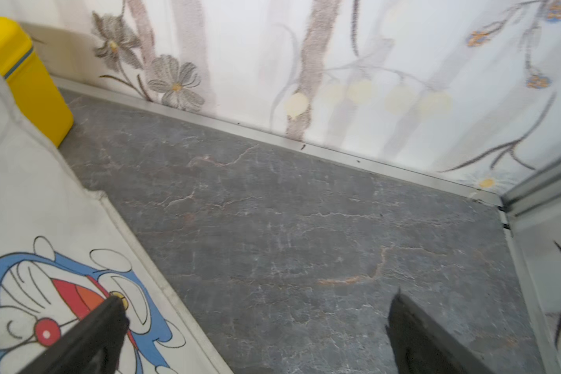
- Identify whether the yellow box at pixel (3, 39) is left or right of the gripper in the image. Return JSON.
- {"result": "left"}
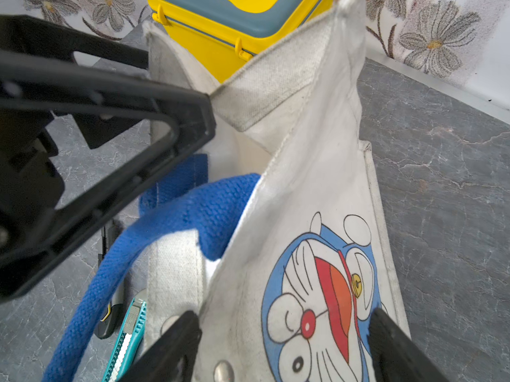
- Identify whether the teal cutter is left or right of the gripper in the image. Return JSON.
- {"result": "left"}
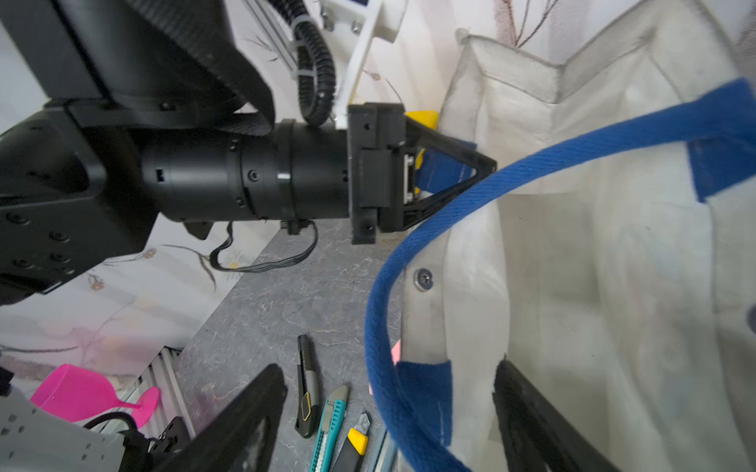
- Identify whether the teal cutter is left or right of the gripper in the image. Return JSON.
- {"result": "left"}
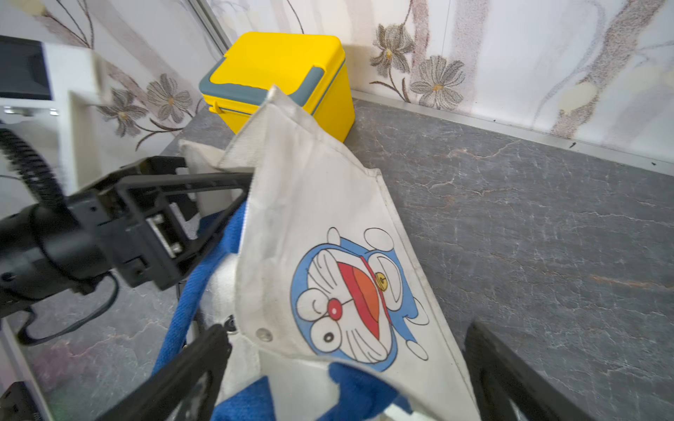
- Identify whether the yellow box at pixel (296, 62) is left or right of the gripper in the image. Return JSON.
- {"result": "left"}
